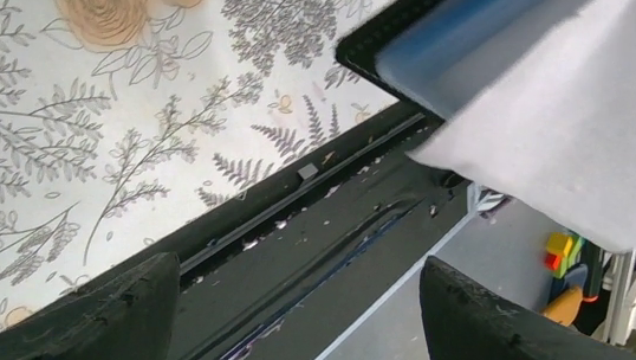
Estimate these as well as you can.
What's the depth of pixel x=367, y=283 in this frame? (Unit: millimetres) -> 401
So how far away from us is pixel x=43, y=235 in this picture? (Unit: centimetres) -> 20.9
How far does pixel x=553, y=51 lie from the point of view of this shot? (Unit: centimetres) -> 8.9
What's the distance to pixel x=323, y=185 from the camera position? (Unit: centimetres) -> 34.6
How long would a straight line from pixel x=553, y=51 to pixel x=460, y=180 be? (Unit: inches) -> 15.7
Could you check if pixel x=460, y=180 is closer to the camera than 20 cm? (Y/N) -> N
